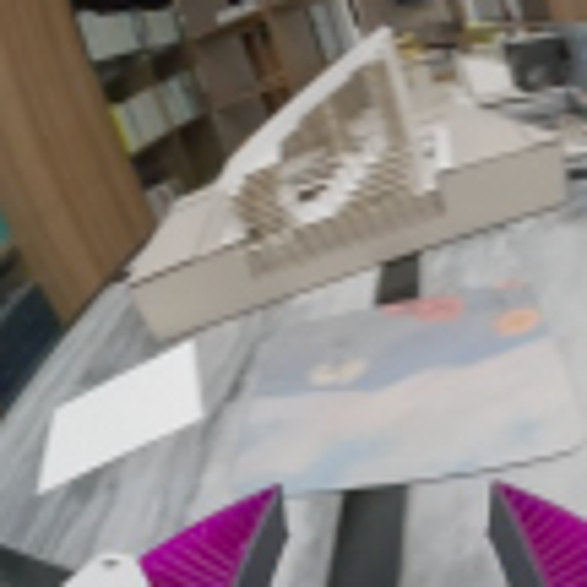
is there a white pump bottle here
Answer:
No
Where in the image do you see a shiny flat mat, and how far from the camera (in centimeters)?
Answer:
column 426, row 377, 35.8 centimeters
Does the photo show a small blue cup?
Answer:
No
